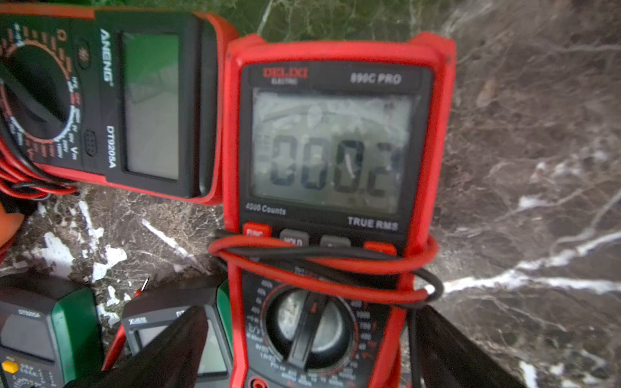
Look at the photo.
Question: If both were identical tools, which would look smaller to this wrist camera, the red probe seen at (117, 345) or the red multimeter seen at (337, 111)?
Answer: the red probe

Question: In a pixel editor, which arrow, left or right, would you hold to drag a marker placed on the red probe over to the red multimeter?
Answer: right

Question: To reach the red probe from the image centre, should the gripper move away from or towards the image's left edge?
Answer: towards

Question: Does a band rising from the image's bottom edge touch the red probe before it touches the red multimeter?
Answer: yes

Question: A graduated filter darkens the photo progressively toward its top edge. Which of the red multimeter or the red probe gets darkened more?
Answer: the red multimeter

